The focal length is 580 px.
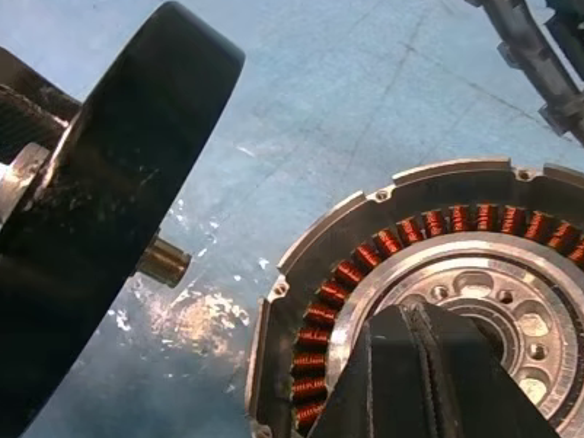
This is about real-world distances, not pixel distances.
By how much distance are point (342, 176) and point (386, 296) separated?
72 mm

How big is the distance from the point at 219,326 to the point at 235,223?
0.127 feet

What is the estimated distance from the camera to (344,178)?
0.19 metres

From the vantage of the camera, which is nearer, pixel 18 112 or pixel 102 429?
pixel 18 112

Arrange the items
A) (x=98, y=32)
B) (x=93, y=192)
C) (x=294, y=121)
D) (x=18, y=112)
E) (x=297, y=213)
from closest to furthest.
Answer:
(x=93, y=192) → (x=18, y=112) → (x=297, y=213) → (x=294, y=121) → (x=98, y=32)

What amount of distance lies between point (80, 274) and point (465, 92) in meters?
0.15

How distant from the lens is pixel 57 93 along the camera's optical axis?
130 mm

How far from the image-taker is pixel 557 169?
0.13 m

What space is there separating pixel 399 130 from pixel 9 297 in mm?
145

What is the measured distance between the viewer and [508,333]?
11.5 cm

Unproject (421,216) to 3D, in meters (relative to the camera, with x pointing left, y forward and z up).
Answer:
(-0.032, 0.142, 0.001)

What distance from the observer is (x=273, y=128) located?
0.722 ft

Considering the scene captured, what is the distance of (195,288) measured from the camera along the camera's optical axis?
0.615 ft

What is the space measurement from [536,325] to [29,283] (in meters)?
0.09

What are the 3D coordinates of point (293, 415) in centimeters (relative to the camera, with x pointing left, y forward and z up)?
(0.0, 12.3, -4.3)

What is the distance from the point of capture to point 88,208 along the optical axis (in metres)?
0.08

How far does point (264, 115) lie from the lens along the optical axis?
226 millimetres

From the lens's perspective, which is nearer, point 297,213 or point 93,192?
point 93,192

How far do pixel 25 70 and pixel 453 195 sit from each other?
0.328 feet

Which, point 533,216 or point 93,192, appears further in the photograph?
point 533,216

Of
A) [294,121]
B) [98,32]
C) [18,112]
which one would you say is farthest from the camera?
[98,32]

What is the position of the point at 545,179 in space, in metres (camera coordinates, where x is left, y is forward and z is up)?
(-0.058, 0.130, 0.009)

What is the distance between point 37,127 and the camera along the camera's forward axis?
0.13 meters
